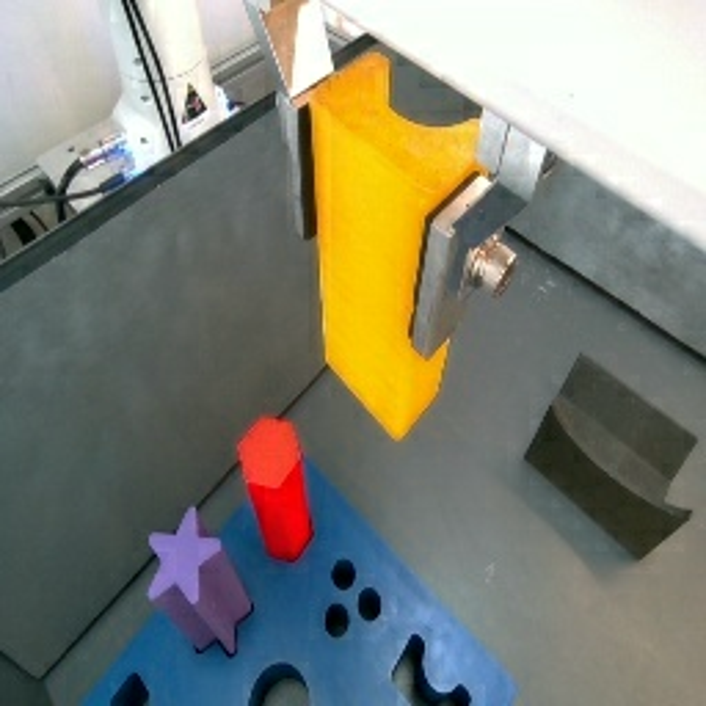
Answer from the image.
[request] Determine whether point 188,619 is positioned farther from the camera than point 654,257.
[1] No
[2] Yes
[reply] [1] No
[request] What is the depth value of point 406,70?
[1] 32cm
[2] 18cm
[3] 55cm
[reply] [3] 55cm
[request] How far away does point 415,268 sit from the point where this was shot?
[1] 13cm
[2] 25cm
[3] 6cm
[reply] [1] 13cm
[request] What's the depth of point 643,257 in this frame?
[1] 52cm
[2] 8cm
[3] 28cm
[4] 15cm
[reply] [1] 52cm
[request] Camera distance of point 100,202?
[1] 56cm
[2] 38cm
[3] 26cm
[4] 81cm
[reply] [2] 38cm
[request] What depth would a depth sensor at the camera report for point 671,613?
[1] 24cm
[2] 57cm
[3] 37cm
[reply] [3] 37cm
